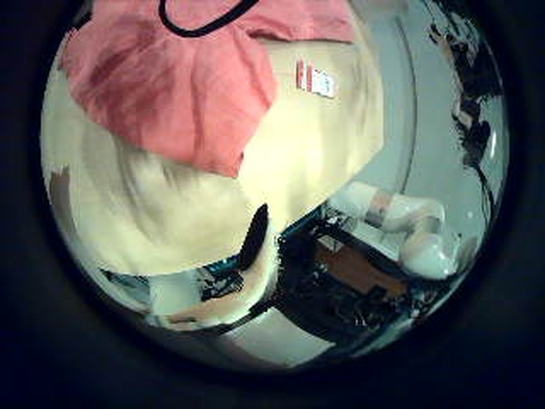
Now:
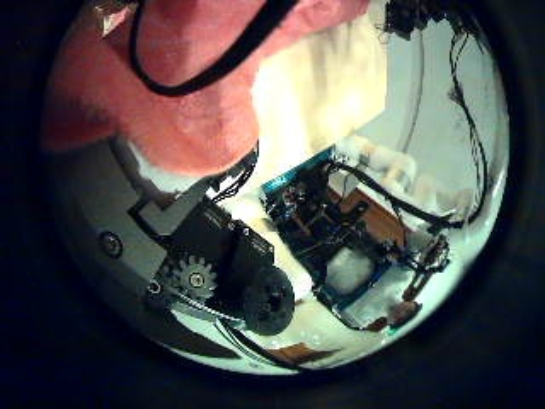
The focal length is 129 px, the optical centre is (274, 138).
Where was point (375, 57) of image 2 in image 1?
[371, 76]
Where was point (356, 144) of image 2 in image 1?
[359, 195]
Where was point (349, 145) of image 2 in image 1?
[349, 198]
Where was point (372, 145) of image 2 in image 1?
[383, 196]
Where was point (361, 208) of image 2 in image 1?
[375, 299]
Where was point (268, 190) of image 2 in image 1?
[214, 269]
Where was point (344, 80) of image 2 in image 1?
[340, 97]
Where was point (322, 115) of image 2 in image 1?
[306, 150]
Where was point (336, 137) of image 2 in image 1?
[330, 188]
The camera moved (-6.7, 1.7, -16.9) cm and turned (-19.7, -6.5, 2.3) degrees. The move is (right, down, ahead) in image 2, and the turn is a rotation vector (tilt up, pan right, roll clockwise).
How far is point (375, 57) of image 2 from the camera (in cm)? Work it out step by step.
Same point in image 1: (371, 76)
Lens distortion: too large to triangulate
Depth by eye ≈ 38.0 cm
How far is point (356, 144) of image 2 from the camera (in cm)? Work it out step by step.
Same point in image 1: (359, 195)
Lens distortion: too large to triangulate
Depth by eye ≈ 43.2 cm
